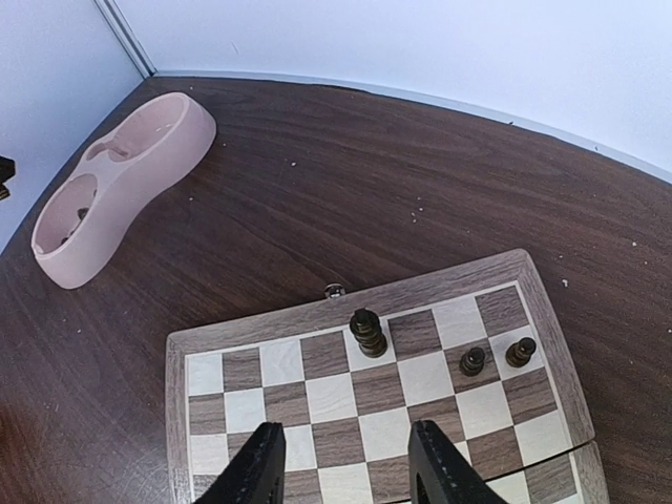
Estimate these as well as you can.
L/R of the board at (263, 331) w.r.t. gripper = Left.
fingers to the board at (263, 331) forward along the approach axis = 141 mm.
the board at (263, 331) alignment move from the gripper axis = Left: 58 mm and down: 67 mm.
